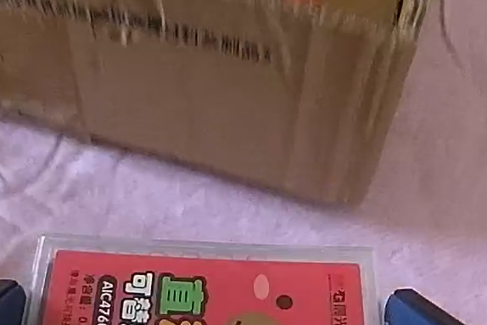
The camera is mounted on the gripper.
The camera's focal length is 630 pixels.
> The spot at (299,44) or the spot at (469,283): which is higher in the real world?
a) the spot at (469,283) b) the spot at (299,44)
b
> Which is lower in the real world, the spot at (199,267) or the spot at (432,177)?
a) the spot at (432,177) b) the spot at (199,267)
a
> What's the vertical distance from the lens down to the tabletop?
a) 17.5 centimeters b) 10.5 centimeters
a
